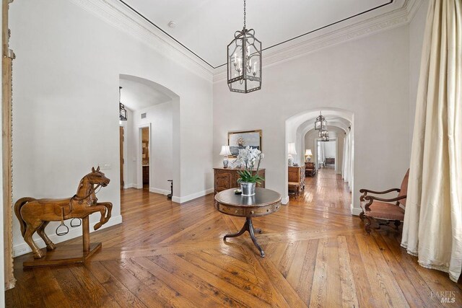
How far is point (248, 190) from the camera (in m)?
2.477
